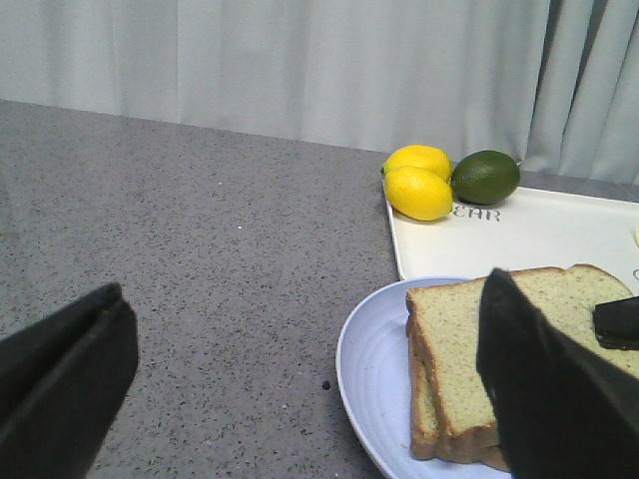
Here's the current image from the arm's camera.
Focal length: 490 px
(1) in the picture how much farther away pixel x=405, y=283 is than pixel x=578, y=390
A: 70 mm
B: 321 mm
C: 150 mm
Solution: B
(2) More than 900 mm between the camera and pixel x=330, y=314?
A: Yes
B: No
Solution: B
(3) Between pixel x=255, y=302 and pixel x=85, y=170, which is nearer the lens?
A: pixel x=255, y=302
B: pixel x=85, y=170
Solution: A
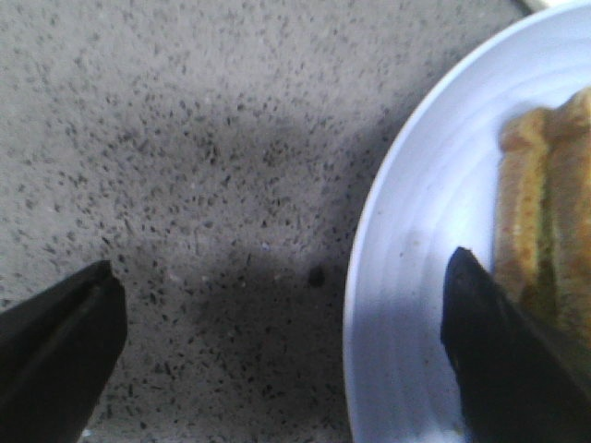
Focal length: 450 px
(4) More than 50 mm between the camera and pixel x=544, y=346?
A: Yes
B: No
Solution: A
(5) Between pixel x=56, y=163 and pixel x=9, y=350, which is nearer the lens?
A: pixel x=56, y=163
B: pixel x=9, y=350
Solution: B
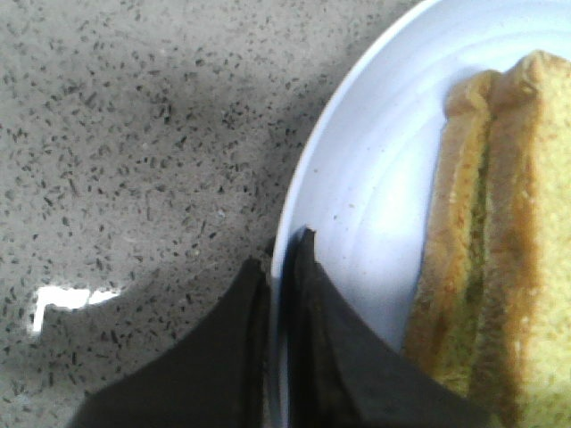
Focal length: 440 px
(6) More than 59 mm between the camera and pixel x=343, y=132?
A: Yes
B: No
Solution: A
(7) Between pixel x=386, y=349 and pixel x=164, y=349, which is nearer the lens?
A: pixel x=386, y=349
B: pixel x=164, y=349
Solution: A
